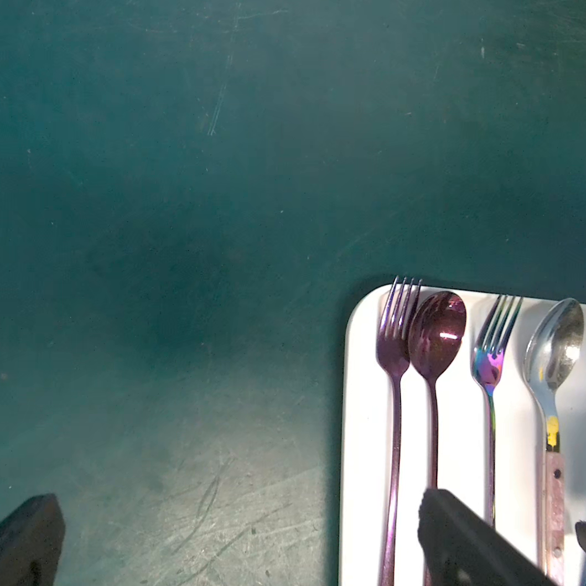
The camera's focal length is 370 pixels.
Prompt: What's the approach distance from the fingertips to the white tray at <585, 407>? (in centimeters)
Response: 13.8 cm

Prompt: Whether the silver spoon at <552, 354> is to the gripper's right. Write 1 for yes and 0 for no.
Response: 1

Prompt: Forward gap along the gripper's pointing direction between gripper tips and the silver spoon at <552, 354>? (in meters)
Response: 0.143 m

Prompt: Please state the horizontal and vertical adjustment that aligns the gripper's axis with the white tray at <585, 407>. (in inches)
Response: Right: 9.8 in, then down: 4.3 in

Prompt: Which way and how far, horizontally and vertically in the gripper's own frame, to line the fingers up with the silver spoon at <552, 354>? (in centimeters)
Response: Right: 21.3 cm, then down: 6.8 cm

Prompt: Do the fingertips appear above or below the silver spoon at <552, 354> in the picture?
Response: Below

